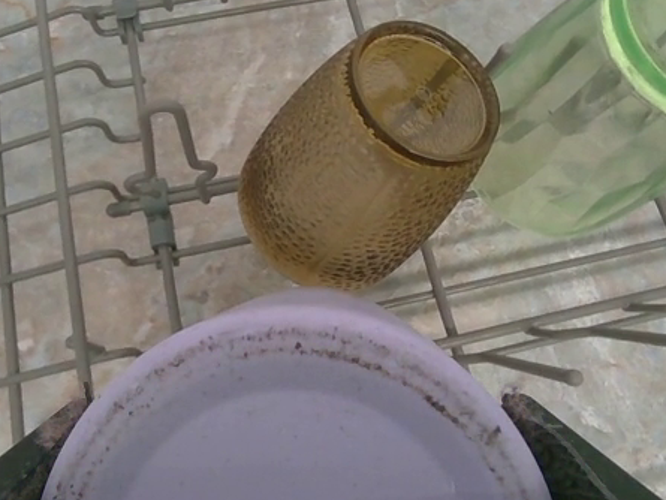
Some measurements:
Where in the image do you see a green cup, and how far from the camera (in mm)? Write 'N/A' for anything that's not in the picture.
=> 629,86, 173 millimeters
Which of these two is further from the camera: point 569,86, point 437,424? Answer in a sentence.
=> Depth comparison of point 569,86 and point 437,424: the farther is point 569,86.
